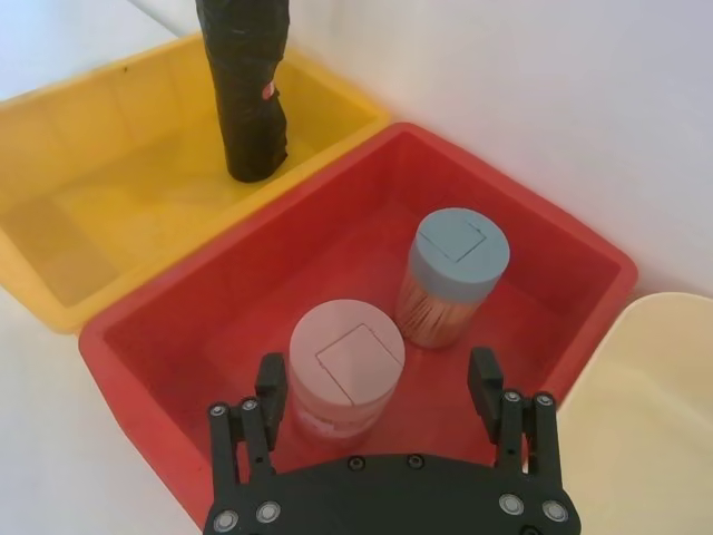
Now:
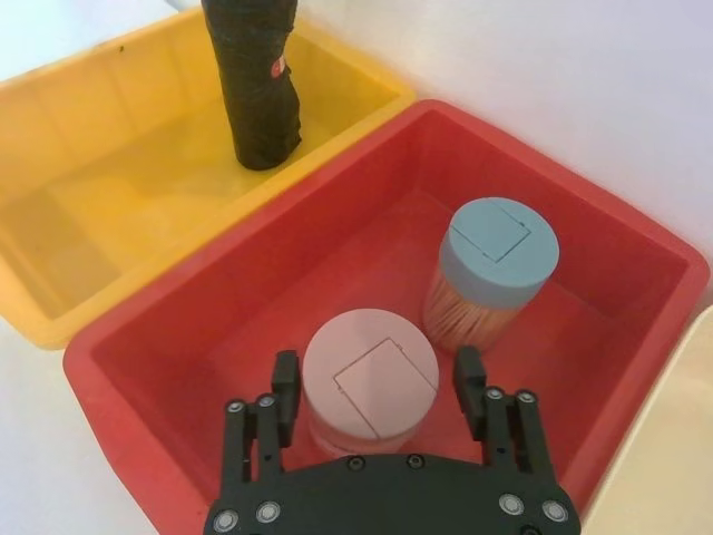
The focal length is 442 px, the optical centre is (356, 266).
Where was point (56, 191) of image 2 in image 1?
[58, 197]
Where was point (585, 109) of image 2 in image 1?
[534, 134]
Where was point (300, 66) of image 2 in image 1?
[287, 89]
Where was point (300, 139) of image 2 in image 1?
[286, 155]
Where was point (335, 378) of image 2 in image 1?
[317, 355]
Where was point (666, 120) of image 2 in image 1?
[599, 146]
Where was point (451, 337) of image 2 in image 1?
[421, 329]
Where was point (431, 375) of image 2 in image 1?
[398, 354]
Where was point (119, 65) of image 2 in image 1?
[122, 84]
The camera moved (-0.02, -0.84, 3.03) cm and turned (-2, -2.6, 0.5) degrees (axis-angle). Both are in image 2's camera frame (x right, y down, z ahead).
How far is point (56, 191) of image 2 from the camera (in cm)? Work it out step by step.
Match in image 1: (58, 197)
Lens distortion: small
With the camera's turn undone = (58, 197) rotated by (2, 2.6, -0.5) degrees = (84, 186)
Disparity in x = 84 - 56 = 28 px
Pixels from centre = 84 - 356 = -272 px
Depth = (focal length · move right - pixels from centre · move ahead) / disparity = (442 · (-0.02) - (-272) · 3.03) / 28 = (-8.84 - (-824.16)) / 28 = 815.32 / 28 = 29.1 cm
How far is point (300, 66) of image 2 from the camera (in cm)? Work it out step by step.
Match in image 1: (287, 89)
Lens distortion: small
With the camera's turn undone = (287, 89) rotated by (2, 2.6, -0.5) degrees = (305, 73)
Disparity in y = 73 - 66 = 7 px, too small to triangulate
Estimated depth ≈ 31.3 cm
